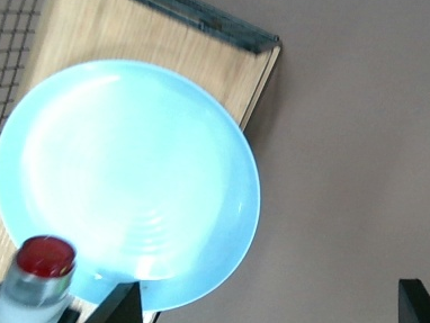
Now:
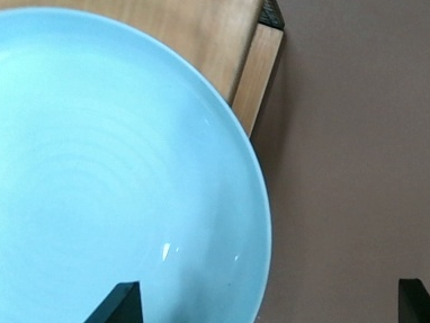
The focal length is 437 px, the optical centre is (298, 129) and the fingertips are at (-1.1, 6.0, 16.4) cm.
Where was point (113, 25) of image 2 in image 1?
[173, 76]
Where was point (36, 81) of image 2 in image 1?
[120, 99]
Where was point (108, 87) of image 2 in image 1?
[165, 108]
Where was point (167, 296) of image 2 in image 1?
[190, 232]
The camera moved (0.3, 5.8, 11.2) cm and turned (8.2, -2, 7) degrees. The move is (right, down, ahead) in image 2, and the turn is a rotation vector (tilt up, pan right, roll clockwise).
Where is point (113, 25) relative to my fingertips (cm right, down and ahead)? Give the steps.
Same point in image 1: (173, 76)
Lens distortion: small
Corrected for the turn = (173, 76) rotated by (-8.2, 2, -7) degrees = (188, 153)
Parallax in y = 153 - 25 = 128 px
Pixels from centre = 153 - 129 = 24 px
Depth = (focal length · move down - pixels from centre · move ahead) / parallax = (437 · 5.8 - 24 · 11.2) / 128 = (2534.6 - 268.8) / 128 = 2265.8 / 128 = 17.7 cm
Right of the camera = (x - centre x) · depth / focal length = (113 - 298) · 17.7 / 437 = -7.5 cm
Down from the camera = (y - centre y) · depth / focal length = (25 - 129) · 17.7 / 437 = -4.2 cm
Offset = (right, down, depth) - fingertips = (-7.5, -4.2, 17.7) - (-1.1, 6.0, 16.4) = (-6.4, -10.2, 1.3) cm
Is that point where the fingertips would close? no
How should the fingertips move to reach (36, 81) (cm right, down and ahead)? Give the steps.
Same point in image 1: (120, 99)
Lens distortion: small
Corrected for the turn = (120, 99) rotated by (-8.2, 2, -7) degrees = (138, 182)
Parallax in x = 138 - 36 = 102 px
Pixels from centre = 138 - 298 = -160 px
Depth = (focal length · move right - pixels from centre · move ahead) / parallax = (437 · 0.3 - (-160) · 11.2) / 102 = (131.1 - (-1792)) / 102 = 1923.1 / 102 = 18.9 cm
Right of the camera = (x - centre x) · depth / focal length = (36 - 298) · 18.9 / 437 = -11.3 cm
Down from the camera = (y - centre y) · depth / focal length = (81 - 129) · 18.9 / 437 = -2.1 cm
Offset = (right, down, depth) - fingertips = (-11.3, -2.1, 18.9) - (-1.1, 6.0, 16.4) = (-10.2, -8.1, 2.5) cm
Is that point where the fingertips would close? no
